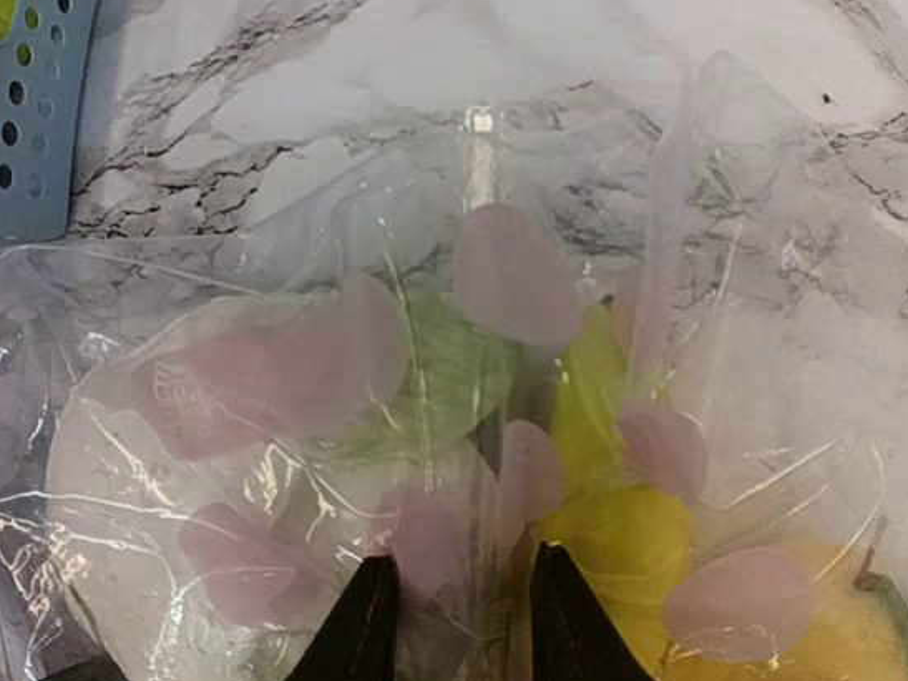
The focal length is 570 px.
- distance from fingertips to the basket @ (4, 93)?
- Around 19.4 cm to the basket.
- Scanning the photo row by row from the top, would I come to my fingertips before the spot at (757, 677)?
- Yes.
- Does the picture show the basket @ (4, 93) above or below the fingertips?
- In the picture, the basket @ (4, 93) is above the fingertips.
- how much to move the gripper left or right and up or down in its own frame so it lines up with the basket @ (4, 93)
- The gripper should go 14.9 cm left and 8.2 cm up.
